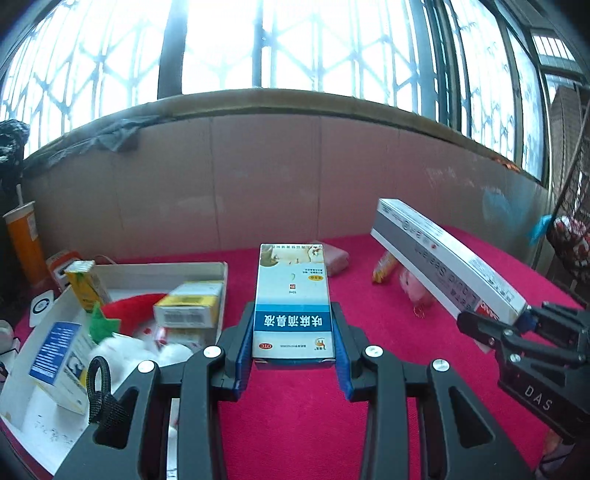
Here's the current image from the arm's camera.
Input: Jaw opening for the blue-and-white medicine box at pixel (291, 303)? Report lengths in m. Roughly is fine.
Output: 0.03 m
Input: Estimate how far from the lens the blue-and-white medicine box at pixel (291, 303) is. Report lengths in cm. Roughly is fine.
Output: 10 cm
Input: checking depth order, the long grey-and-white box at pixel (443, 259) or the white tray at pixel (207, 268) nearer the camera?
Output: The long grey-and-white box
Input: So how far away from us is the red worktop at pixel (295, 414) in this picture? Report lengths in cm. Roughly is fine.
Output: 15 cm
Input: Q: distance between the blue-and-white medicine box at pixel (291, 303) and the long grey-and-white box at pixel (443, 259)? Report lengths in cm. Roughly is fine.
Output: 12 cm
